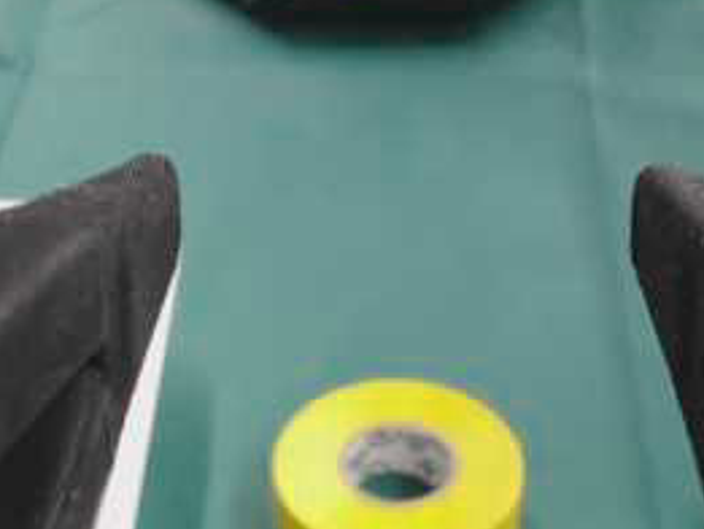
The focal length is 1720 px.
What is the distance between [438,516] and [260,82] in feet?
0.940

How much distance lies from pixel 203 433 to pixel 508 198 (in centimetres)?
17.2

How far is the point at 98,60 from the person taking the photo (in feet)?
2.452

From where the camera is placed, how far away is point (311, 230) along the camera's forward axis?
644mm

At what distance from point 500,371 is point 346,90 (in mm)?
192

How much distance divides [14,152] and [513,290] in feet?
0.699

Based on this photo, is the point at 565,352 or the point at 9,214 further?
the point at 565,352

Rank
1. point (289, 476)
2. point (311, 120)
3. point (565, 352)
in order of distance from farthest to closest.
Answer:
point (311, 120)
point (565, 352)
point (289, 476)

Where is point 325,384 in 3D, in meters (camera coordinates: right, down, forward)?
(-0.009, 0.040, 0.572)

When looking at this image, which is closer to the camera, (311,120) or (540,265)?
(540,265)

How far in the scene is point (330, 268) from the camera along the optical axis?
62.4cm

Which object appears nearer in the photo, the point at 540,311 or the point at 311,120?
the point at 540,311

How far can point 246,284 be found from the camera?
0.616 meters

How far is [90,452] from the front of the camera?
0.141m

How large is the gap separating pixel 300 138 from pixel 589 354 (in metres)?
0.171

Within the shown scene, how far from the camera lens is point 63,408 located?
141 millimetres

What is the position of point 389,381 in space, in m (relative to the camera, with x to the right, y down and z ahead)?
(0.012, 0.037, 0.544)

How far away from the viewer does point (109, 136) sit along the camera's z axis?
2.283ft

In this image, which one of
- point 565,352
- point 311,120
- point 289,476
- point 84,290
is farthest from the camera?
point 311,120

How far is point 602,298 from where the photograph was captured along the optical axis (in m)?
0.611

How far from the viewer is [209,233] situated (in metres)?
0.641

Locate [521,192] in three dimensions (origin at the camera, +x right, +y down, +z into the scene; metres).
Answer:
(0.066, -0.028, 0.665)

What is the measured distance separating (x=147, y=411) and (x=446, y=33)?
317 mm
